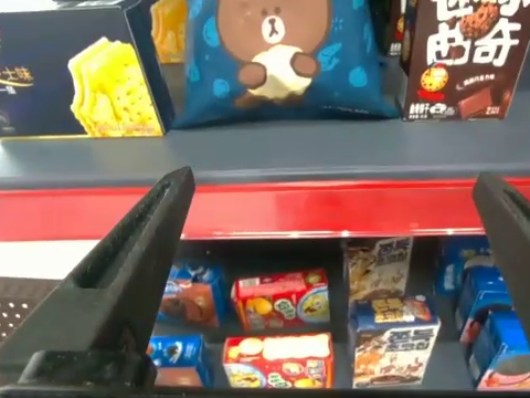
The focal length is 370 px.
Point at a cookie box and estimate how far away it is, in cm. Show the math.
Location: (276, 360)
Opposite edges: (223, 360), (332, 360)
Size in the image = 332 - 223 = 109 px
True size ≈ 15.1 cm
Depth = focal length · true size / size in the image = 370 · 15.1 / 109 = 51.3 cm
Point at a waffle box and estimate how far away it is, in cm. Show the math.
Location: (394, 324)
Opposite edges: (354, 344), (435, 338)
Size in the image = √((435 - 354)² + (344 - 338)²) = 81 px
True size ≈ 10.6 cm
Depth = focal length · true size / size in the image = 370 · 10.6 / 81 = 48.4 cm
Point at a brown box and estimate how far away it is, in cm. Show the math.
Location: (467, 37)
Opposite edges: (401, 60), (522, 60)
Size in the image = 522 - 401 = 121 px
True size ≈ 9.5 cm
Depth = focal length · true size / size in the image = 370 · 9.5 / 121 = 29.0 cm
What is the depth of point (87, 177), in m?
0.289
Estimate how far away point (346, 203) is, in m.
0.272
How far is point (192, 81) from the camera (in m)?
0.302
